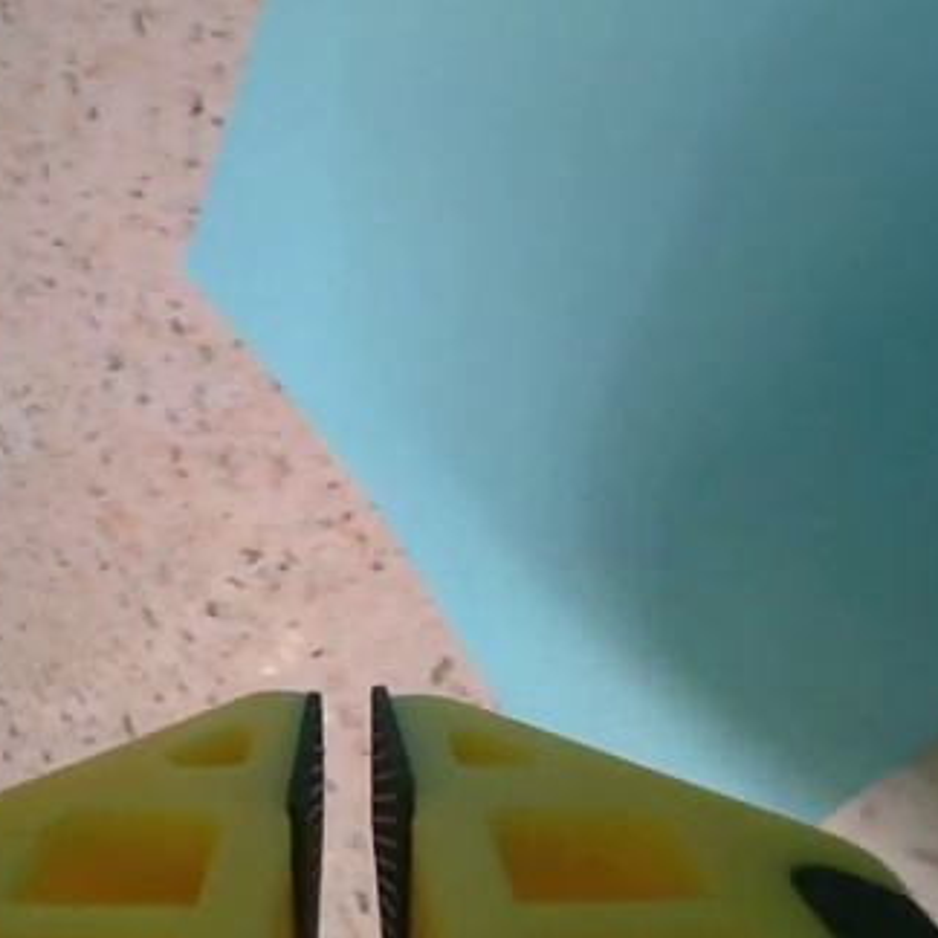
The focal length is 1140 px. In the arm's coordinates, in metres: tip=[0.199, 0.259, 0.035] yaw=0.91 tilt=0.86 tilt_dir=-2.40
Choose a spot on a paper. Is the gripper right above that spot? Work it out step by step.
Paper: at (791, 143)
Spot straight below the gripper: (579, 608)
Error right in the image: about 0.017 m
Error up in the image: about 0.048 m
Image right, in the arm's axes = (cos(yaw), sin(yaw)) = (cos(0.91), sin(0.91)) = (0.614, 0.790)
Image up, in the arm's axes = (-sin(yaw), cos(yaw)) = (-0.790, 0.614)
Move = error right * image right + error up * image up = 0.017 * (0.614, 0.790) + 0.048 * (-0.790, 0.614) = (-0.027, 0.043) m
Goal = tip + move = (0.199, 0.259) + (-0.027, 0.043) = (0.172, 0.302) m
Length of the move = sqrt((-0.027)^2 + 0.043^2) = 0.051 m
Lined up (within 0.02 m)? 0.051 >= 0.02, so no
